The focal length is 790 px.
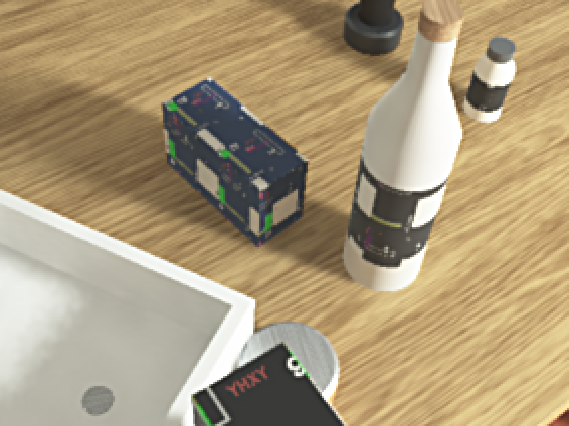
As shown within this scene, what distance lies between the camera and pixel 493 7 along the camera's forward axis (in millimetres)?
1042

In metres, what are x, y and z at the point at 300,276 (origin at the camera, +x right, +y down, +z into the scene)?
(0.016, 0.060, 0.760)

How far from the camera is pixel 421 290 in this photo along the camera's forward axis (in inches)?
29.78

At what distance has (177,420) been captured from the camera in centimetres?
58.7

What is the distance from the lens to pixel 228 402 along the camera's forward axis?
437 mm

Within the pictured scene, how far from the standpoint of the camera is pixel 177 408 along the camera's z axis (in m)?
0.59

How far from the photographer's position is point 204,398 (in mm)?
438

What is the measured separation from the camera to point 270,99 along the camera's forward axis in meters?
0.91

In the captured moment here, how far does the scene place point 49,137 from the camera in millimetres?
855

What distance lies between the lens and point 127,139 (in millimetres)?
858
